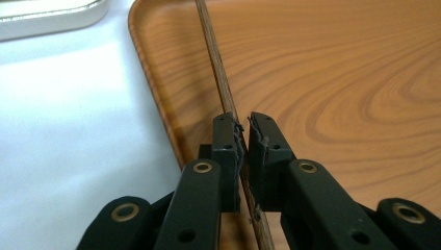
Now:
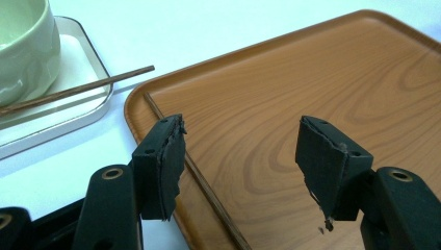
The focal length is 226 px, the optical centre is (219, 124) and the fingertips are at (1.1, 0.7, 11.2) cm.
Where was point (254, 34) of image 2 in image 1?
out of view
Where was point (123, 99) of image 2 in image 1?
[127, 4]
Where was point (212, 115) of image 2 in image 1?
[244, 52]
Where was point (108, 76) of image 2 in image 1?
out of view
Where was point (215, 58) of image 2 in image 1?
out of view
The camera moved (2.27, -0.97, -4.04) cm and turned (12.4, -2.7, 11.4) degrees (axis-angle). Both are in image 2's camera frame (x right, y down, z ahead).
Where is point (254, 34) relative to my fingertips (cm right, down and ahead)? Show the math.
Match in image 1: out of view, so can't triangulate
Estimated depth: about 27.9 cm
Right of the camera = (x - centre x) * depth / focal length = (254 - 219) * 27.9 / 226 = 4.3 cm
Down from the camera = (y - centre y) * depth / focal length = (34 - 124) * 27.9 / 226 = -11.1 cm
From the fingertips = (right, down, depth) - fingertips = (4.3, -11.1, 27.9) - (1.1, 0.7, 11.2) = (3.2, -11.8, 16.7) cm
If I closed now, would that point be between the fingertips? no
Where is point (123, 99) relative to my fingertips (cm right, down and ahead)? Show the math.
Match in image 1: (127, 4)
Lens distortion: small
Corrected for the turn = (127, 4) rotated by (-12.4, 2.7, -11.4) degrees = (130, 79)
Parallax in y = 79 - 99 = -20 px
Pixels from centre = 79 - 124 = -45 px
Depth = (focal length * move down - pixels from centre * move ahead) / parallax = (226 * (-0.97) - (-45) * (-4.04)) / (-20) = (-219.22 - 181.8) / (-20) = -401.02 / (-20) = 20.1 cm
Right of the camera = (x - centre x) * depth / focal length = (123 - 219) * 20.1 / 226 = -8.5 cm
Down from the camera = (y - centre y) * depth / focal length = (99 - 124) * 20.1 / 226 = -2.2 cm
From the fingertips = (right, down, depth) - fingertips = (-8.5, -2.2, 20.1) - (1.1, 0.7, 11.2) = (-9.6, -2.9, 8.9) cm
If I closed now, would that point be between the fingertips? no
